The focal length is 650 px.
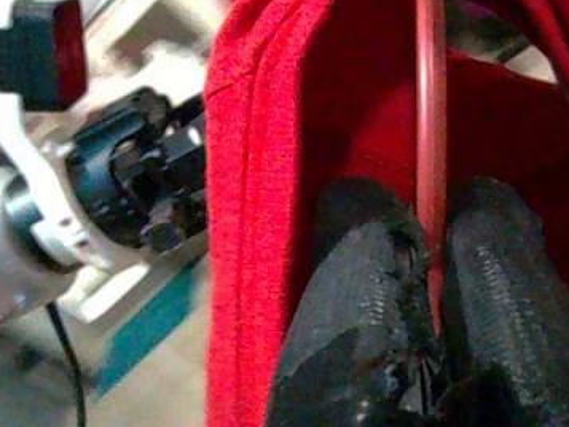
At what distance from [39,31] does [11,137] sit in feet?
0.144

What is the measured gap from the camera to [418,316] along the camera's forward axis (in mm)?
67

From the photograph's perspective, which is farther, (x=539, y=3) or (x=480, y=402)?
(x=539, y=3)

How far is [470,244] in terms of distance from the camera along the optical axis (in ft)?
0.242

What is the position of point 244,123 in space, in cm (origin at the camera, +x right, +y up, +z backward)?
(-0.6, 1.4, -9.8)

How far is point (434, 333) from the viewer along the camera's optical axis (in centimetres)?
6.8

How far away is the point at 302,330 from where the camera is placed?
0.219 ft

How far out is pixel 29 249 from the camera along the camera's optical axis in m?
0.288

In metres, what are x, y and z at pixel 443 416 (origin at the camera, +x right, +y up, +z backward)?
(0.015, -0.019, -0.063)

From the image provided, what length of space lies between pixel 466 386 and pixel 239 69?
62mm

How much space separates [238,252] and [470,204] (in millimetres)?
34

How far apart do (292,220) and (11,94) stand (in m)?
0.200

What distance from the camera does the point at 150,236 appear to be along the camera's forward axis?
276mm

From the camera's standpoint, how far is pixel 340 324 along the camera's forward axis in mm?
65

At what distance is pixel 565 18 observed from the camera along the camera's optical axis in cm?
10.7

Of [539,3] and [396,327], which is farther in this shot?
[539,3]

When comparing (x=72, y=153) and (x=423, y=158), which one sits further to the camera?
(x=72, y=153)
